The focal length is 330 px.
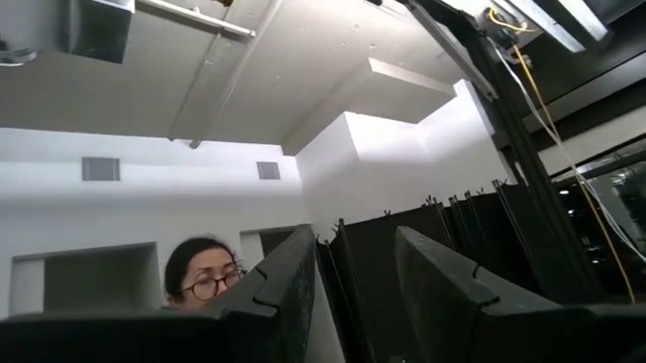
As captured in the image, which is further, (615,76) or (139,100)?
(615,76)

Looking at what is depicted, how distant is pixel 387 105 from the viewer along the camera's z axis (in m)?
3.59

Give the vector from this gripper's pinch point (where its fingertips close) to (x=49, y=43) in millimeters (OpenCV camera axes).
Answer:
(-1261, -642, 1334)

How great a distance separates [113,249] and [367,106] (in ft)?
9.03

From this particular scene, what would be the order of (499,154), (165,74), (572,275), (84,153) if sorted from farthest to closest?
(499,154)
(84,153)
(165,74)
(572,275)

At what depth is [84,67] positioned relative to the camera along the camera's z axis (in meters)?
2.25

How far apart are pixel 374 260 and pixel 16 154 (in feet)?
9.76

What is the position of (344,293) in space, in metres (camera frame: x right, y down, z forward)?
(0.147, 0.972, 2.828)

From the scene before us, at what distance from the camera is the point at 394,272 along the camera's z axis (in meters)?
2.56

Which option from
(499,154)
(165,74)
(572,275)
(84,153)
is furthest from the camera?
(499,154)

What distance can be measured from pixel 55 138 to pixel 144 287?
1.49 metres

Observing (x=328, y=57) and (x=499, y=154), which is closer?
(x=328, y=57)

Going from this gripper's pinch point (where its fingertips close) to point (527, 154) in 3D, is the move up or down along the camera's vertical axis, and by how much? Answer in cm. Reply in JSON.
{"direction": "up", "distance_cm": 8.0}

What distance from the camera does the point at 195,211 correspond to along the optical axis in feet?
10.36

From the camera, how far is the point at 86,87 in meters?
2.41

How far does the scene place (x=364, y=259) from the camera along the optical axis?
2565 millimetres

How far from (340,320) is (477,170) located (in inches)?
81.08

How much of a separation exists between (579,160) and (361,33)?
2.58 metres

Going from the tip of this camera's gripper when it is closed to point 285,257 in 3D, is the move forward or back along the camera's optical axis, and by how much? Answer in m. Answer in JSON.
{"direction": "back", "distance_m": 0.029}

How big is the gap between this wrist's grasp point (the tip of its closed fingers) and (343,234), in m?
2.56

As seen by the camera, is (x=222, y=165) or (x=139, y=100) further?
(x=222, y=165)

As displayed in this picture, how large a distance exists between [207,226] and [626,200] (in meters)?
4.03

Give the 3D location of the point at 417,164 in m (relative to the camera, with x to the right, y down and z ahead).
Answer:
(0.999, -0.195, 3.633)

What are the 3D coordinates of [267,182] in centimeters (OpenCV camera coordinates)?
(-68.4, -0.4, 372.7)

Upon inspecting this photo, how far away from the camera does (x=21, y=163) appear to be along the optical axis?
2544 mm

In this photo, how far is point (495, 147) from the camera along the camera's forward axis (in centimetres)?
348.5

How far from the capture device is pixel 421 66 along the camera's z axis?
3.37 m
